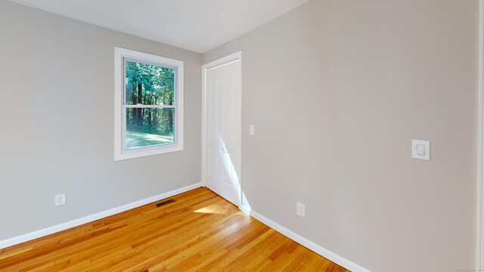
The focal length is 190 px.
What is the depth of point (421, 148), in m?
1.257
